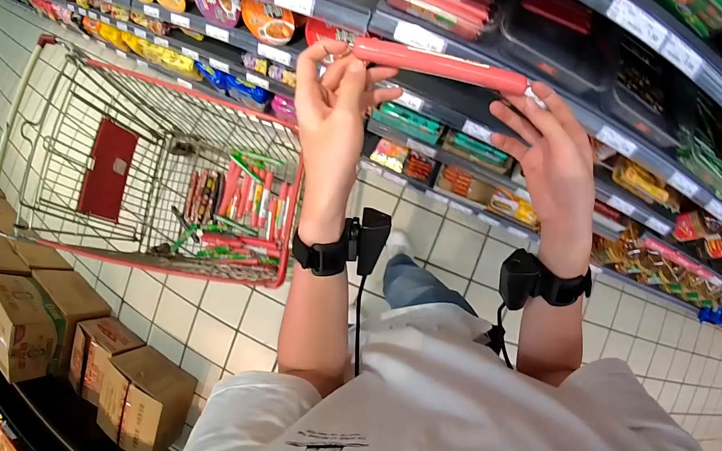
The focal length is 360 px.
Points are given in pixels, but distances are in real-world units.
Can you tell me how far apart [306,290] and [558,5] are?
73.4cm

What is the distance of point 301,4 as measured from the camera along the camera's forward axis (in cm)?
60.9

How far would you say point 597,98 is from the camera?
0.520m

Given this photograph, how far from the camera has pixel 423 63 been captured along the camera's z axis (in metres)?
0.305

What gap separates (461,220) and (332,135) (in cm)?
128.9

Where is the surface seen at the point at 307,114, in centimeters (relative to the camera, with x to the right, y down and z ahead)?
(-4.7, -9.3, 29.3)

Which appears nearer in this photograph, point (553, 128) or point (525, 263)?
point (553, 128)

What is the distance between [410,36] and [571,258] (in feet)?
1.580

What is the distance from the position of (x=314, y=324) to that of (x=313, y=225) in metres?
0.106

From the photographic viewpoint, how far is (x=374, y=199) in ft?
4.986

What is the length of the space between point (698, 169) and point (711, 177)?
5.6 centimetres

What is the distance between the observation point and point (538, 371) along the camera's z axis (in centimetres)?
35.0

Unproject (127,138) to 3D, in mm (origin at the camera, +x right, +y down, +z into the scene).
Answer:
(-736, -234, 912)

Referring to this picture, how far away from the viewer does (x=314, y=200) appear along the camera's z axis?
31.3 cm

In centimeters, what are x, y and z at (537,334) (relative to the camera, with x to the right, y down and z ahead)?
(18.7, 12.5, 34.5)

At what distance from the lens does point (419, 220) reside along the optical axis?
1.480 meters

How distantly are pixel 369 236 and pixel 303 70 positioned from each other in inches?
6.68

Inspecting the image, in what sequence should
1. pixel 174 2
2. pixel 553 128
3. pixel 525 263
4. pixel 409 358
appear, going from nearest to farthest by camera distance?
pixel 553 128 < pixel 525 263 < pixel 409 358 < pixel 174 2

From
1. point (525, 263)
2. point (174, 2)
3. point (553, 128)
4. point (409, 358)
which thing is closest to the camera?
point (553, 128)

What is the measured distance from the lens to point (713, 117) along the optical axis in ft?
1.832

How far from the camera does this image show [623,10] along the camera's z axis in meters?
0.294

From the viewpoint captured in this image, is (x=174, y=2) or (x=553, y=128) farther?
(x=174, y=2)

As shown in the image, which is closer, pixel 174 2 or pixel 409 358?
pixel 409 358
